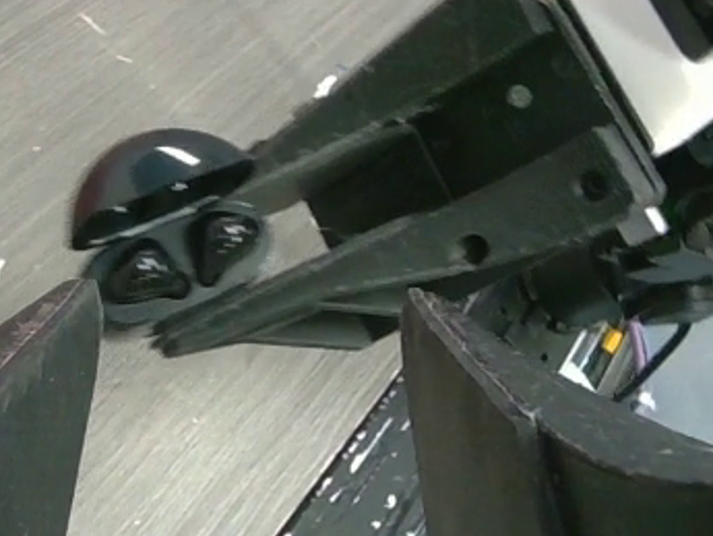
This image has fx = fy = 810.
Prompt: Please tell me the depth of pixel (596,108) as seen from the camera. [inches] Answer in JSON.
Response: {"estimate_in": 8.1}

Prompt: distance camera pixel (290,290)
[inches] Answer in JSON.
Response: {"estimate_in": 7.9}

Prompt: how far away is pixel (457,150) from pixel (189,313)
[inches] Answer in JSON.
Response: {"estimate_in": 3.5}

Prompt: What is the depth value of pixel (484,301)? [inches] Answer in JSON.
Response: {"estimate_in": 20.5}

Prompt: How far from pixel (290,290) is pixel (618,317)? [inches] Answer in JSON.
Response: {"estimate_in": 14.0}

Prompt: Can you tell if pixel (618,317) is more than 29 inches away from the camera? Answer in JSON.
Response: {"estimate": false}

